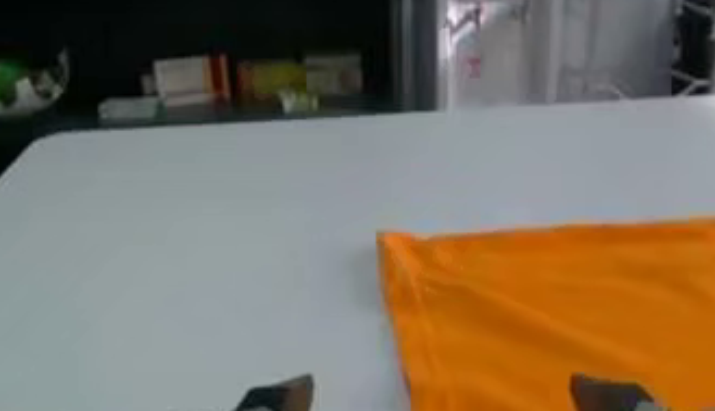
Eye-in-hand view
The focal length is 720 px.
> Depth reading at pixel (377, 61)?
Around 1.96 meters.
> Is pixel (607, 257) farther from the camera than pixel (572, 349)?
Yes.
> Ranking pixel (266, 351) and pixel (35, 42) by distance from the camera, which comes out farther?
Pixel (35, 42).
